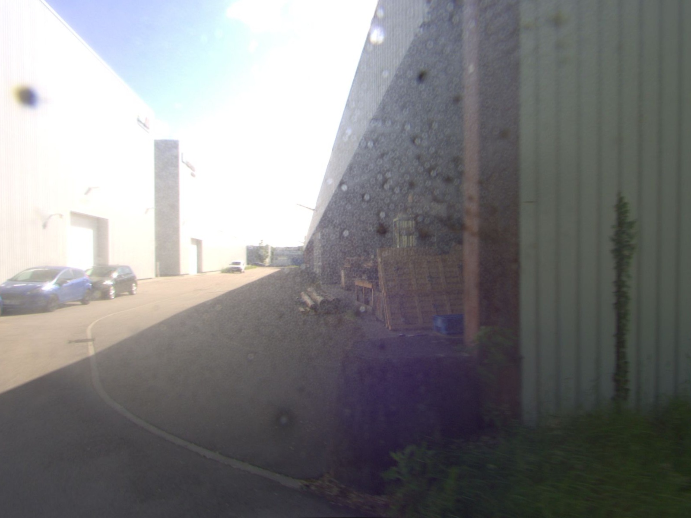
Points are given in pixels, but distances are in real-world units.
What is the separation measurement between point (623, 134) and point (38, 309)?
673 inches

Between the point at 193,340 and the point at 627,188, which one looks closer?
the point at 627,188

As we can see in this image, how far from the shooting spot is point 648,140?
350cm

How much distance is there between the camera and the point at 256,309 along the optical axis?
13.2 meters

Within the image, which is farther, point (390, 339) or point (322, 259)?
point (322, 259)

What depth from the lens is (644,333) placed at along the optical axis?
3.52 meters

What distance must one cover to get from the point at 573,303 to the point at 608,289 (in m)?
0.32

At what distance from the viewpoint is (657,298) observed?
353cm

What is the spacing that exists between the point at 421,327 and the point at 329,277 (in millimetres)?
18095

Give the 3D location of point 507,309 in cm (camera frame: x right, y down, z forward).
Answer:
(134, 40, 348)

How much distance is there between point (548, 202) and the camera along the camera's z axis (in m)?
3.42

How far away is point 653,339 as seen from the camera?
351 cm

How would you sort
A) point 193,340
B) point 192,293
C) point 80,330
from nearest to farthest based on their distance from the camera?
point 193,340
point 80,330
point 192,293

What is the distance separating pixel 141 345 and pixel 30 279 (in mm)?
8944

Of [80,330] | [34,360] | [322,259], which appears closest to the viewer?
[34,360]

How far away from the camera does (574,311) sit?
3428 millimetres

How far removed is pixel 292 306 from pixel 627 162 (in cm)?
1140

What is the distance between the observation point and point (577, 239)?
3442 mm

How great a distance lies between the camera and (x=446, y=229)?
1150 cm

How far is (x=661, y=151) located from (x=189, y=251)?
51.5 meters

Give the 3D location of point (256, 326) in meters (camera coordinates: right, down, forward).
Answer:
(-2.07, 1.52, 9.86)

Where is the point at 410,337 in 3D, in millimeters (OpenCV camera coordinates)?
(1196, 1398, 7834)

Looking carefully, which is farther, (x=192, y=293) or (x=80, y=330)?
(x=192, y=293)
